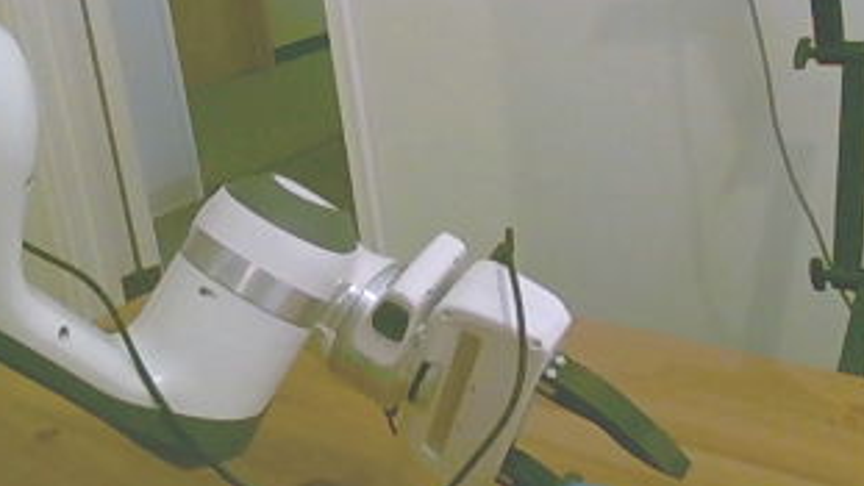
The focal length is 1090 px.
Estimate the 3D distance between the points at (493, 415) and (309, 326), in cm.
13.3
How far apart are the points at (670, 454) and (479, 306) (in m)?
0.143
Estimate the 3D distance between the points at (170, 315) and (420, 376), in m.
0.166
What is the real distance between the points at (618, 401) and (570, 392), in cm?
3.1
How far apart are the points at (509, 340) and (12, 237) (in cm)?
28.4
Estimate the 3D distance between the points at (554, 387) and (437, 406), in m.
0.102
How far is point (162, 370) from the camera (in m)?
0.619
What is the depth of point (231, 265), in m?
0.626
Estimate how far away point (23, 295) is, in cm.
55.7
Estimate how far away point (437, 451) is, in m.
0.752
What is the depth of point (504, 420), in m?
0.687
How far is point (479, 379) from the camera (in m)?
0.679
